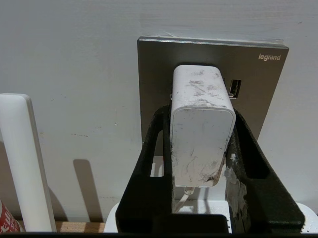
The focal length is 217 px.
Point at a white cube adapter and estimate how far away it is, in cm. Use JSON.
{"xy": [201, 132], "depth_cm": 10.3}
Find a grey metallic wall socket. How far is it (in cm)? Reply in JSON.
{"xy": [256, 83], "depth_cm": 14.3}
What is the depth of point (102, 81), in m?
0.151
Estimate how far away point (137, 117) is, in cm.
16.6
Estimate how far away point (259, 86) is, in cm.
14.4
